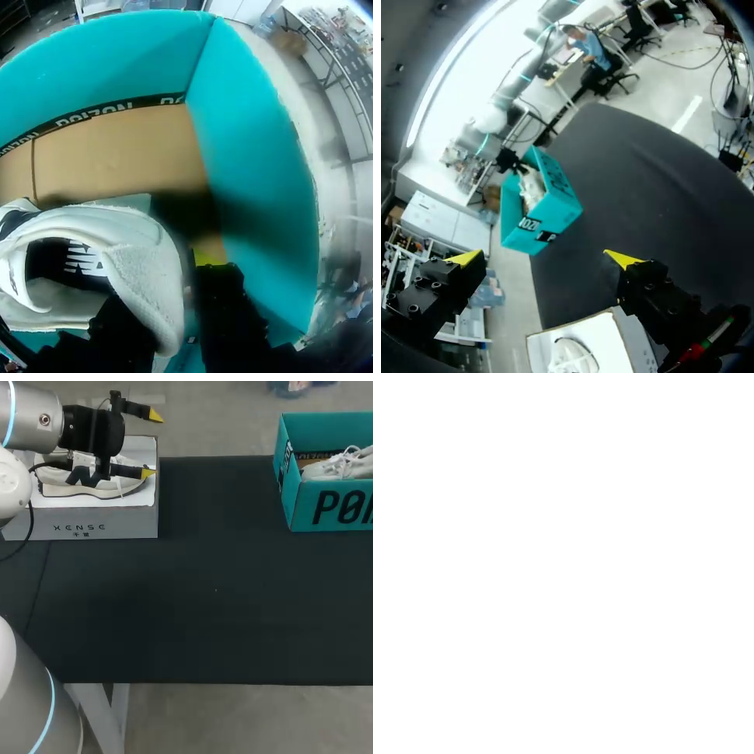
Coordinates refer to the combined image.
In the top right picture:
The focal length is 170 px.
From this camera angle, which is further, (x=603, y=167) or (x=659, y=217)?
(x=603, y=167)

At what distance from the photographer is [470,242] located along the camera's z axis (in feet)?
8.344

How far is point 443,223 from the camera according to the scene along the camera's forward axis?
92.10 inches

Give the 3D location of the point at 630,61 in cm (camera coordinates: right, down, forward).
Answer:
(117.6, -213.9, 208.9)

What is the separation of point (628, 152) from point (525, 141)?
118.42 inches

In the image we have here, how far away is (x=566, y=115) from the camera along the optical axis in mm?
3071

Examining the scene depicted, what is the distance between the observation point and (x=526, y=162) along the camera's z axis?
817 mm

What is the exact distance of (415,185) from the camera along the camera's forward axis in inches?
89.93

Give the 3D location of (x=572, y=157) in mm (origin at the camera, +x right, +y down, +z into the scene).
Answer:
(25, -130, 750)

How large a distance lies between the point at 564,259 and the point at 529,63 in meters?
0.684

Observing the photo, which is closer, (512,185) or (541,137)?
(512,185)

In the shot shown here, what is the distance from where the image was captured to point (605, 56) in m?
1.621

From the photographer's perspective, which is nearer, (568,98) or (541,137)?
(568,98)

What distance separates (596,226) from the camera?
0.484 m

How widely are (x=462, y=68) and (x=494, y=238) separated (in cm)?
341.1

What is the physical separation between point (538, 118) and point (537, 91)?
553mm

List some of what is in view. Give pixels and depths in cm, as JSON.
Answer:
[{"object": "teal shoebox", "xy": [539, 207], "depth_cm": 47.7}]

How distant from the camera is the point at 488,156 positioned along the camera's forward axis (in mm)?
574
